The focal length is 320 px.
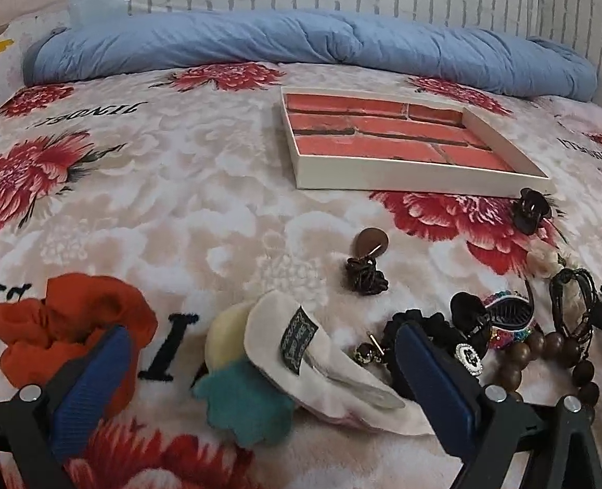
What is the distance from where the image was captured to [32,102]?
57.7cm

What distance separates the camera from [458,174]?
0.30 meters

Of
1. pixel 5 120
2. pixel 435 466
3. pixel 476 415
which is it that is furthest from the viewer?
pixel 5 120

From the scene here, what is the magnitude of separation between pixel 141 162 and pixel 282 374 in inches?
11.63

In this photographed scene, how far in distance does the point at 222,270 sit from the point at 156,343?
7.0cm

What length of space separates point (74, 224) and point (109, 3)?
123.2 centimetres

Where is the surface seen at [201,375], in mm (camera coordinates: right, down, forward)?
(-52, 71, 157)

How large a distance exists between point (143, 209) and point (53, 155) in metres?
0.22

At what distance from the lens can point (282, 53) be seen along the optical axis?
73.4 cm

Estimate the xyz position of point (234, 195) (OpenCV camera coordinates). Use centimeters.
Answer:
(-5.8, -4.4, 27.9)

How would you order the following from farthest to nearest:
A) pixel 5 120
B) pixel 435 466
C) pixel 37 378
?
pixel 5 120 → pixel 435 466 → pixel 37 378

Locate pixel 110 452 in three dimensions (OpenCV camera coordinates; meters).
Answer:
(-0.088, 0.103, 0.110)

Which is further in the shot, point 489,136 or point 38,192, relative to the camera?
point 489,136

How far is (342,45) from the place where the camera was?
2.394 feet

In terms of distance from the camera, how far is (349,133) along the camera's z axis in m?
0.40

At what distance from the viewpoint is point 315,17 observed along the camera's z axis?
2.405 ft

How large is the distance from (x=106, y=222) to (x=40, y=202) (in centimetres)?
10.7

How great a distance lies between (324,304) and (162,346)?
104 millimetres

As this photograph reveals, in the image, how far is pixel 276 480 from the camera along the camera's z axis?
11.9 centimetres

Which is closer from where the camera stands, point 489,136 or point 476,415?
point 476,415

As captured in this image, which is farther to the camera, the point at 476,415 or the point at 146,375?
the point at 146,375

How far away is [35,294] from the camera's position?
0.17 metres

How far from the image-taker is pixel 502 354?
0.587 feet
